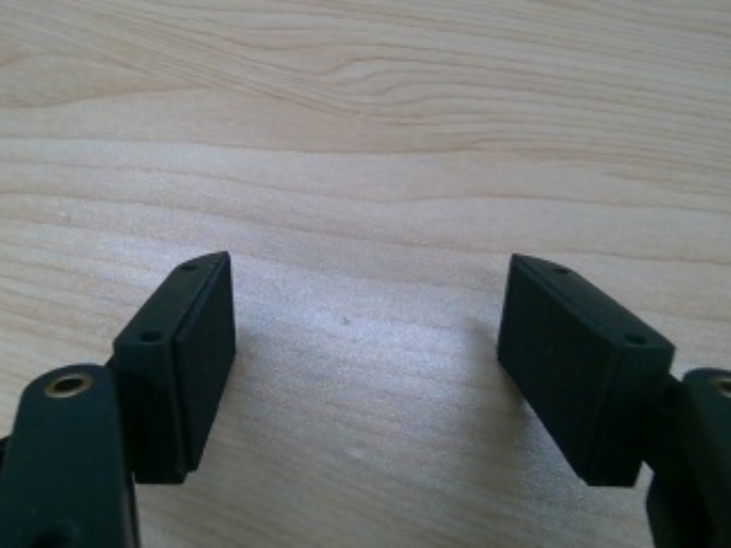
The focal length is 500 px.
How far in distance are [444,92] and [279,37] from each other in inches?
2.16

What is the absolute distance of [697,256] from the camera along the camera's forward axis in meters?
0.12

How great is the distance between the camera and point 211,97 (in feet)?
0.46

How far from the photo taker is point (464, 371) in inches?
4.17

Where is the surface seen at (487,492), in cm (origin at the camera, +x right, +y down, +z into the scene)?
(2.3, 4.1, 9.5)

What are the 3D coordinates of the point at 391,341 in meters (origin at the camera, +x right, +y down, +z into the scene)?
(0.005, 0.015, 0.108)

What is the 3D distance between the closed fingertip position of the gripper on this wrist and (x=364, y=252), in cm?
1.3

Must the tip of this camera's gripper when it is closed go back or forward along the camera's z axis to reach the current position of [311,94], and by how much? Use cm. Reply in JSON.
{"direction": "forward", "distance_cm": 3.0}

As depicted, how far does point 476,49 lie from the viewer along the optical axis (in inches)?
6.18

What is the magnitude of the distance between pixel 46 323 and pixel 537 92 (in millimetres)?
143

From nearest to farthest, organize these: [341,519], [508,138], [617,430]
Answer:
[617,430] < [341,519] < [508,138]

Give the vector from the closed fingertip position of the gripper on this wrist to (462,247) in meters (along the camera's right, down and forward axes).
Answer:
(0.023, -0.013, 0.008)

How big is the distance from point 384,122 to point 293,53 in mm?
39

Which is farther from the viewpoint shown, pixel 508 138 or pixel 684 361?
pixel 508 138

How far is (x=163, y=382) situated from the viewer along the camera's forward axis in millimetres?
62

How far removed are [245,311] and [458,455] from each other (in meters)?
0.05

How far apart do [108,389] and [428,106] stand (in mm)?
116

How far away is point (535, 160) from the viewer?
5.33 inches

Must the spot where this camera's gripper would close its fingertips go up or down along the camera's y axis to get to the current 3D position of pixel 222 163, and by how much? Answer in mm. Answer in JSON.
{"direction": "up", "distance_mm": 36}

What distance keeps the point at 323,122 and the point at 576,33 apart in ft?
0.30

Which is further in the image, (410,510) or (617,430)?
(410,510)

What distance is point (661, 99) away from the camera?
0.495 feet

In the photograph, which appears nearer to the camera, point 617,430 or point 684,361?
point 617,430

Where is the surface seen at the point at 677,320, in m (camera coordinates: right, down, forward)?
(0.069, 0.010, 0.115)

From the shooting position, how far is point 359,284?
0.373 ft

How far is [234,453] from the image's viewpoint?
0.10 metres

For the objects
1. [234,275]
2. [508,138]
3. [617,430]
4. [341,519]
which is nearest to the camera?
[617,430]
